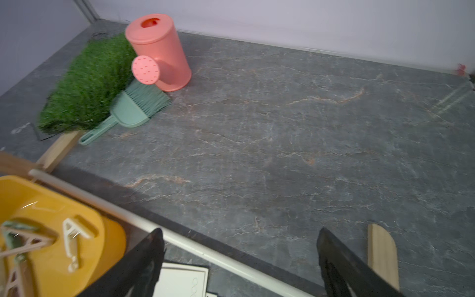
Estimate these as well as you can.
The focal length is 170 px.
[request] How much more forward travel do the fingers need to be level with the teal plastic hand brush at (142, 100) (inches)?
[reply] 12.8
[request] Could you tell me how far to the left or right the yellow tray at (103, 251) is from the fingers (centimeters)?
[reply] left 16.4
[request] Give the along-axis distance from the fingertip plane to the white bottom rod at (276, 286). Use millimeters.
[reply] 52
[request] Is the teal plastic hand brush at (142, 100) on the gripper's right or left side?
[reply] left
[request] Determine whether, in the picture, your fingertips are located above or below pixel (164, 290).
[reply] above
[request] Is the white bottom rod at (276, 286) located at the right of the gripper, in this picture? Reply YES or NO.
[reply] YES
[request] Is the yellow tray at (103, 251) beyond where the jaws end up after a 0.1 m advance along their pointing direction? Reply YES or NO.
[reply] NO
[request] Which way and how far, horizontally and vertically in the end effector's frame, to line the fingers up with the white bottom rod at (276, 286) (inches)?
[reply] right 1.8, down 6.2
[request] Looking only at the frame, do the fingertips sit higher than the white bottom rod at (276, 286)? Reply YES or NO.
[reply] YES
